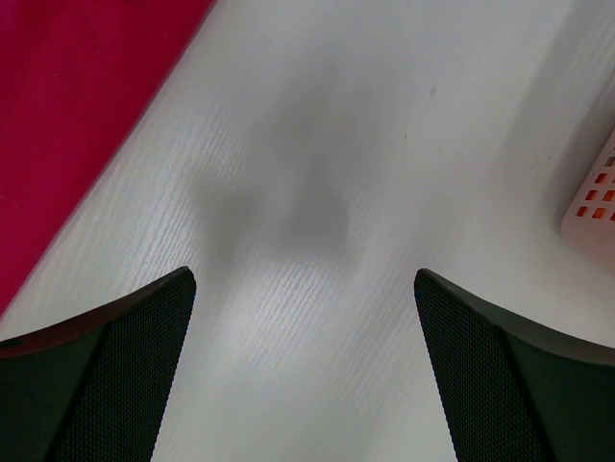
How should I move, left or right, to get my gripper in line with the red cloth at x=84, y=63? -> Left.
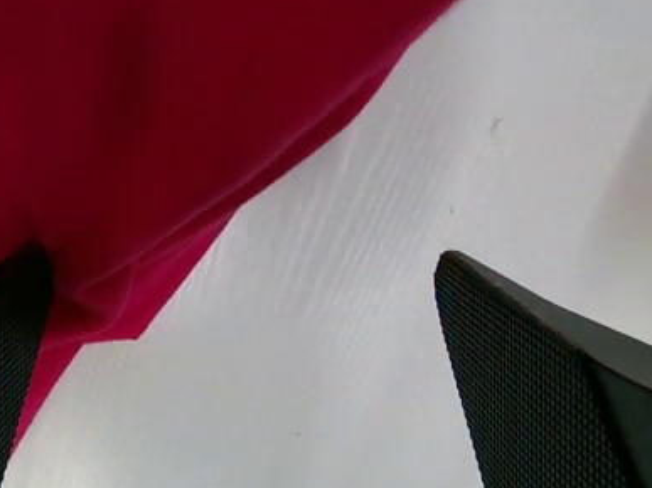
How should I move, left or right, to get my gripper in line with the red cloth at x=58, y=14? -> Left.
